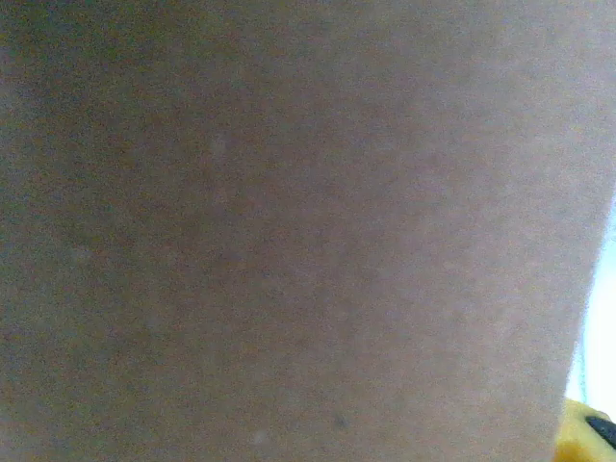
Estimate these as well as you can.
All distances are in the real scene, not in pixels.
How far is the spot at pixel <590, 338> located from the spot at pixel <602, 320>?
roughly 2.6 centimeters
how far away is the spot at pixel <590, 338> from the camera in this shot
roughly 45.9 centimeters
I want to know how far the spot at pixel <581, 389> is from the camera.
roughly 47.3 centimeters
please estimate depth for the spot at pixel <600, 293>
roughly 44.8 centimeters
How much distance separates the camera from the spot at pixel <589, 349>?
roughly 46.0 centimeters
